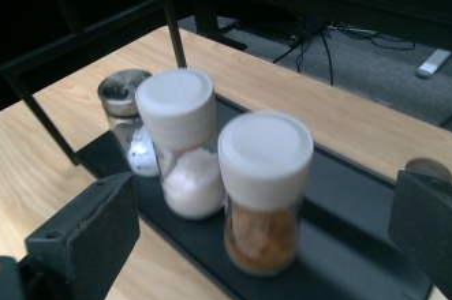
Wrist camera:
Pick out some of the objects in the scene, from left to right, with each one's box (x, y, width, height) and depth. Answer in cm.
- glass salt shaker: [97, 70, 61, 107]; 26.2 cm
- glass salt shaker: [137, 68, 88, 152]; 19.6 cm
- glass salt shaker: [218, 112, 96, 163]; 16.9 cm

